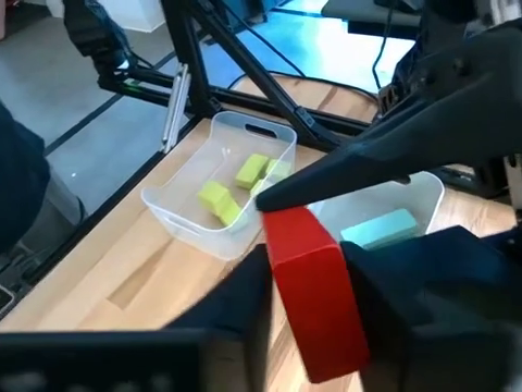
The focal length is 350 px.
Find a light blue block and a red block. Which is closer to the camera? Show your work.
Light blue block: pixel (392, 228), depth ≈ 44.3 cm
Red block: pixel (307, 259), depth ≈ 7.2 cm
Comparison: 7.2 < 44.3
Closer: red block
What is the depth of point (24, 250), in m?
0.469
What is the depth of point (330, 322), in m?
0.074
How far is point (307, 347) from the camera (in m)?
0.075
